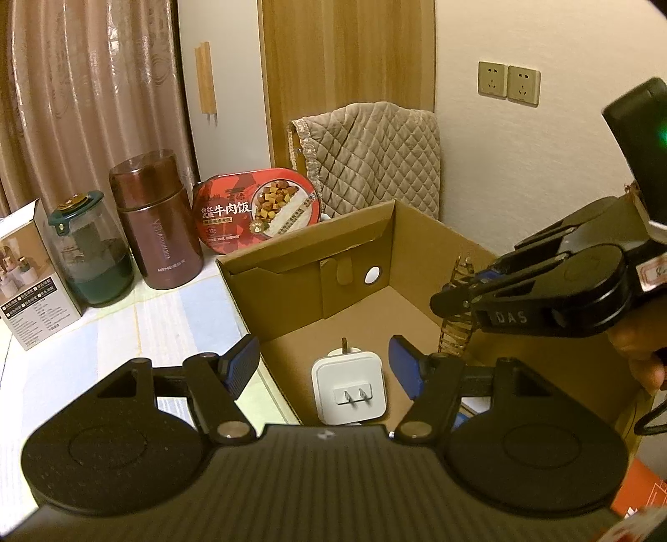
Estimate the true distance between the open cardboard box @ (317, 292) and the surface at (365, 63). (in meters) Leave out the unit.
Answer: 0.531
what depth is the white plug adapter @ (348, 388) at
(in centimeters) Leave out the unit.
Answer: 24.4
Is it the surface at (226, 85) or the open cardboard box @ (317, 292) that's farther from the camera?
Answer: surface at (226, 85)
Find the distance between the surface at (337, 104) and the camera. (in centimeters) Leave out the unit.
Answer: 58.8
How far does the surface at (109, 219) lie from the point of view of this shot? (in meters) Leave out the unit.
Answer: 0.380
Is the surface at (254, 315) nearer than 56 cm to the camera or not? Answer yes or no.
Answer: yes
